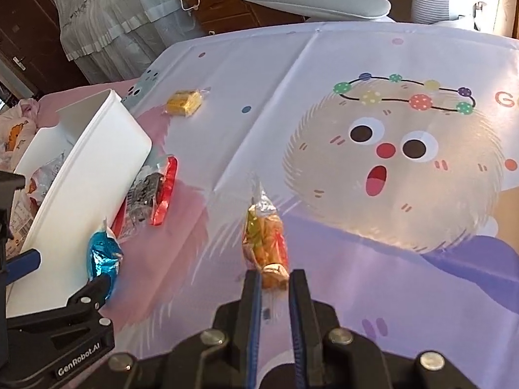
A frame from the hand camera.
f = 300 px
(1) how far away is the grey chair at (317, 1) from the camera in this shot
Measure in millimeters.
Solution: 337 mm.
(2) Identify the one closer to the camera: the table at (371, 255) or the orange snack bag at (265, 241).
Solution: The orange snack bag.
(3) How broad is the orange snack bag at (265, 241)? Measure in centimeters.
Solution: 2.1 cm.
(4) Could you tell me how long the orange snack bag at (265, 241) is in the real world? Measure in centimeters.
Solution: 4.8 cm.
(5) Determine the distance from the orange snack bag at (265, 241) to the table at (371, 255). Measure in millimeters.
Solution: 76 mm.
